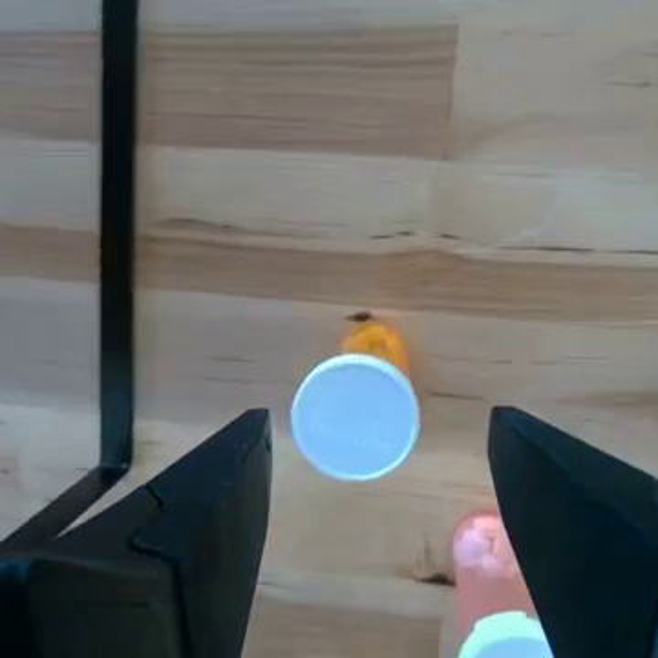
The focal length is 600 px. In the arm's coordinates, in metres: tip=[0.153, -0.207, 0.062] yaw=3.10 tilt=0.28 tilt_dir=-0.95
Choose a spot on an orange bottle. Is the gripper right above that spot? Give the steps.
Orange bottle: at (357, 413)
Where the gripper would land: (394, 413)
Offset right in the picture ≈ -0.008 m
Offset up in the picture ≈ 0.000 m
Picture right, in the arm's axes = (cos(yaw), sin(yaw)) = (cos(3.10), sin(3.10)) = (-0.999, 0.042)
Picture up, in the arm's axes = (-sin(yaw), cos(yaw)) = (-0.042, -0.999)
Move = offset right × picture right + offset up × picture up = -0.008 × (-0.999, 0.042) + 0.000 × (-0.042, -0.999) = (0.008, 0.000) m
Target = tip + move = (0.153, -0.207) + (0.008, 0.000) = (0.161, -0.207) m
Distance to move = √(0.008² + 0.000²) = 0.008 m
Lined up (within 0.02 m)? 0.008 < 0.02, so yes
